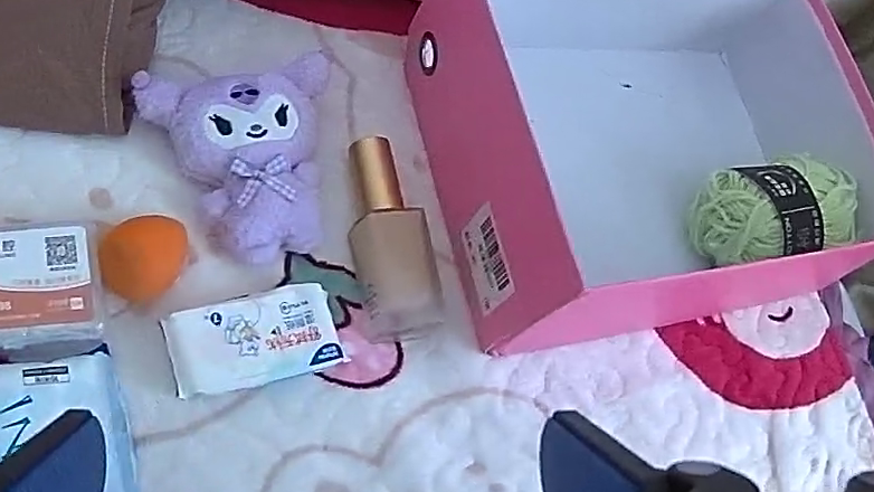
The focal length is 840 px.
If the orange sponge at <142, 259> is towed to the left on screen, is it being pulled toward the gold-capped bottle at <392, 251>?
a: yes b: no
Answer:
b
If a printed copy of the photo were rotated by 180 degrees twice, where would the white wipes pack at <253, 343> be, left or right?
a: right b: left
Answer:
b
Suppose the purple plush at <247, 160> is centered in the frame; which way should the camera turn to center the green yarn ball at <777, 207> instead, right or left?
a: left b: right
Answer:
b
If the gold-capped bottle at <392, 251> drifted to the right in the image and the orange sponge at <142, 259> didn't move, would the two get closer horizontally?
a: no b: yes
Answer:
a
